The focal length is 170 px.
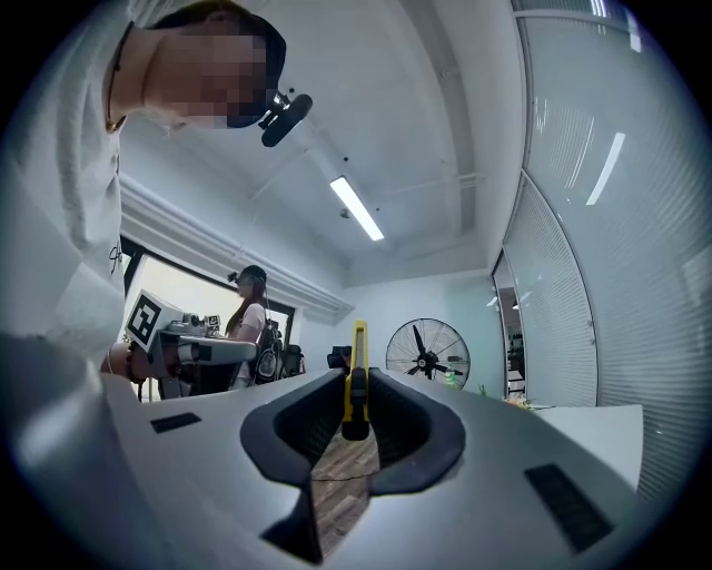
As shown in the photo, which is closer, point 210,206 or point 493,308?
point 210,206

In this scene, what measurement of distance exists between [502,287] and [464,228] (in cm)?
159.3

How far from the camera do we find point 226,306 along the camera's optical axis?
7.010 ft

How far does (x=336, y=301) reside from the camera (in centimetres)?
335.6

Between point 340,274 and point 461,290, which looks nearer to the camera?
point 461,290

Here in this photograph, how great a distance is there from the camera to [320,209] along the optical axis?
2777mm

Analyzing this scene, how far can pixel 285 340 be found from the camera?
2.875 meters

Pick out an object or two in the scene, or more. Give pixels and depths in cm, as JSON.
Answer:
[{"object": "floor fan", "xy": [427, 352], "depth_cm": 140.6}, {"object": "knife", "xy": [357, 377], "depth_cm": 10.0}]

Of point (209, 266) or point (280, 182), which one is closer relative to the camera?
point (209, 266)

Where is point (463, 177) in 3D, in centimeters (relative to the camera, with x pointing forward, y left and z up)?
(199.6, -154.5, 160.4)

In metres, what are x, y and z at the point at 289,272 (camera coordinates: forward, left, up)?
(2.344, 0.998, 0.205)

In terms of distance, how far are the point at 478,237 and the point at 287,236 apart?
3.628 metres

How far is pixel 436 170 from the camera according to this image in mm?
2095

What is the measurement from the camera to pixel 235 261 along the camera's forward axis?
1842 mm

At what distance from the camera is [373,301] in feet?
11.497

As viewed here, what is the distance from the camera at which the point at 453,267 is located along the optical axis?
2.962 m

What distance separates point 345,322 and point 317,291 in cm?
111.7

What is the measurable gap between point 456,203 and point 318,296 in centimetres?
296.0
